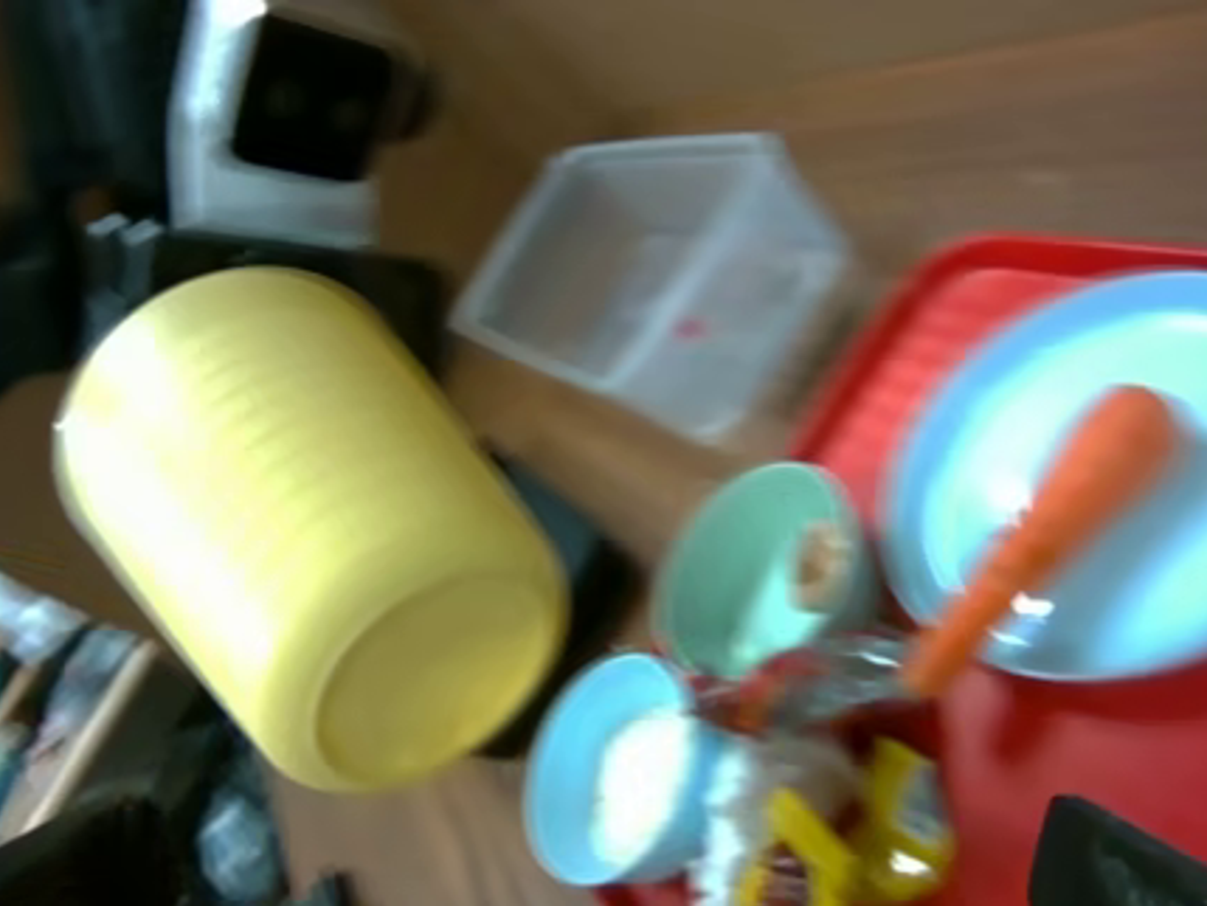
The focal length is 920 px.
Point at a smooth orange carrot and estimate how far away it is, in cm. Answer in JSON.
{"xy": [1121, 445], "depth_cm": 34.1}
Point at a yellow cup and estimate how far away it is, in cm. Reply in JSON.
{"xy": [308, 524], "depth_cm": 14.1}
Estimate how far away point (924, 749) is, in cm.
39.1
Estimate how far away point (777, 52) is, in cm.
72.7
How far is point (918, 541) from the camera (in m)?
0.428
